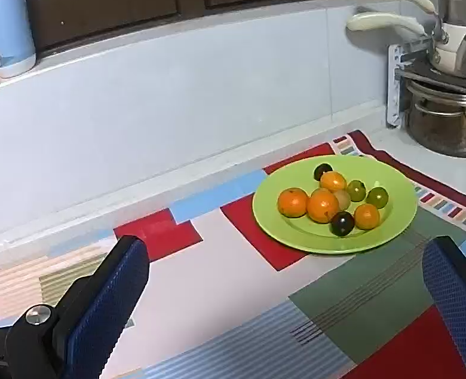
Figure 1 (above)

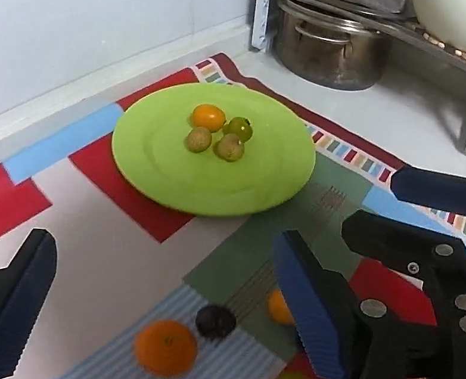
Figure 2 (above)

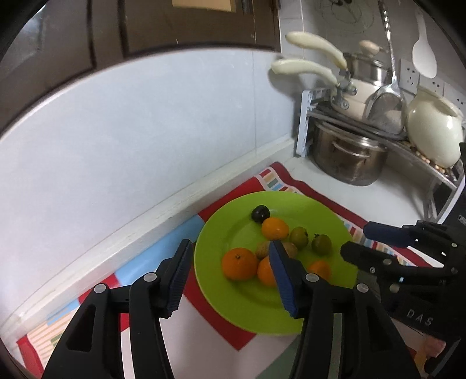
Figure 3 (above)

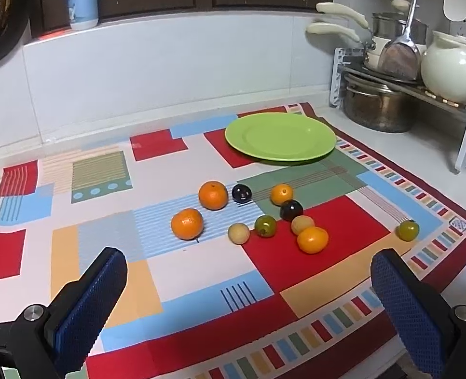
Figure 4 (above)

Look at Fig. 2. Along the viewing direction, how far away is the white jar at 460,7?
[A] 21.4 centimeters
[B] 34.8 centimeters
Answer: B
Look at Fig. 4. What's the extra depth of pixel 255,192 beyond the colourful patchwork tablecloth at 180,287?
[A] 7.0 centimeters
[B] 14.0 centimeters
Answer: B
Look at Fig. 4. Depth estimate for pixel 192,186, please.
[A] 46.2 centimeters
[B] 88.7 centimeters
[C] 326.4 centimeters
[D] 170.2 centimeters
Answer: A
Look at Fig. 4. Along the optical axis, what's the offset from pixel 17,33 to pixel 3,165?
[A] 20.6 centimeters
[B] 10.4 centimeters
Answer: B
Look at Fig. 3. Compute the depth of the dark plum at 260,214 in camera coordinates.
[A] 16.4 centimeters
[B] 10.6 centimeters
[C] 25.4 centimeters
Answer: C
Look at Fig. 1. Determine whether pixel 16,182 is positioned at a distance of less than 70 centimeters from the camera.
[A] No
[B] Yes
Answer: B
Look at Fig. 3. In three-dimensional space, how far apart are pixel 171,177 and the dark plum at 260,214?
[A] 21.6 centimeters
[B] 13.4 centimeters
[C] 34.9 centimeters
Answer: B
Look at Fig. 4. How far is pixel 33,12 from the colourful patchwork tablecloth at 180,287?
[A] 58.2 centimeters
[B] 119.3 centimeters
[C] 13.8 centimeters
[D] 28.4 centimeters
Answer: A
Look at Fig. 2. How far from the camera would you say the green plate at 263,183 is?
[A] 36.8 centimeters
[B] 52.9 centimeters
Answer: A
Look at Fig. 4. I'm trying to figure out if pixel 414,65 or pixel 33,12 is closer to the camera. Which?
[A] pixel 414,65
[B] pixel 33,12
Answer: B
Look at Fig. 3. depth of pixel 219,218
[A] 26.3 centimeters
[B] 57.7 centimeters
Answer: A
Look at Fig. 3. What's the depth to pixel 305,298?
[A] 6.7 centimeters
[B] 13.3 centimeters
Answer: A
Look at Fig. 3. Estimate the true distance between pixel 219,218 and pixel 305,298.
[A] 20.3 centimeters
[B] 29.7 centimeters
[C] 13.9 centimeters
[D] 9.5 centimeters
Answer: A
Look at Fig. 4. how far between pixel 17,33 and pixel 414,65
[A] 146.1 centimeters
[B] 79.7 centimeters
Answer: B
